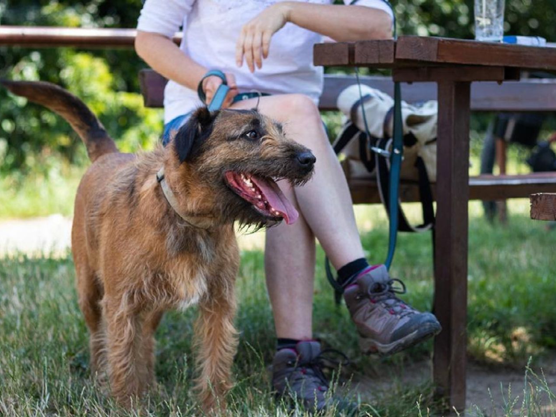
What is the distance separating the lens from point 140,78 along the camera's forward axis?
14.1 feet

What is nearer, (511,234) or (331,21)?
(331,21)

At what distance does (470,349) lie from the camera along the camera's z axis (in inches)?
167

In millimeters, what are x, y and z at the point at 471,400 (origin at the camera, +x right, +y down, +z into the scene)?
(849, 846, 3769)

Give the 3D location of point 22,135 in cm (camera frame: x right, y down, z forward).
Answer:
(-300, -85, 1011)

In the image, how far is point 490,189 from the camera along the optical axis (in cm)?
420

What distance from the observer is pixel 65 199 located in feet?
29.5

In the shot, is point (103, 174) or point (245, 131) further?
point (103, 174)

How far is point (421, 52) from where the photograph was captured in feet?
9.90

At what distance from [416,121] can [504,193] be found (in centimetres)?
65

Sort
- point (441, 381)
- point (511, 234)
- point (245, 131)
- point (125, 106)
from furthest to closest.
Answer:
point (125, 106) > point (511, 234) > point (441, 381) > point (245, 131)

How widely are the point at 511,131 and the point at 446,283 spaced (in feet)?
14.9

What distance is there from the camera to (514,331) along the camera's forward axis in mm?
4418

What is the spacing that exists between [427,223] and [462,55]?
1114mm

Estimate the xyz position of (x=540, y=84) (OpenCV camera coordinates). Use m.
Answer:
(1.57, -0.74, 5.11)

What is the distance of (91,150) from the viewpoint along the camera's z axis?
4012 mm

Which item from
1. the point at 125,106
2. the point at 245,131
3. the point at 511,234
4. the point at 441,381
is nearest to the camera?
the point at 245,131

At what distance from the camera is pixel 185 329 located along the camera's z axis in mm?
4231

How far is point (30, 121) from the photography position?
32.5 ft

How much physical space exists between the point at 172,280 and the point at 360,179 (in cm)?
150

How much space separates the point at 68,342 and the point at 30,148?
656 centimetres

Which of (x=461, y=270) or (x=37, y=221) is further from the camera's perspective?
(x=37, y=221)

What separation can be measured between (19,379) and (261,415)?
100cm
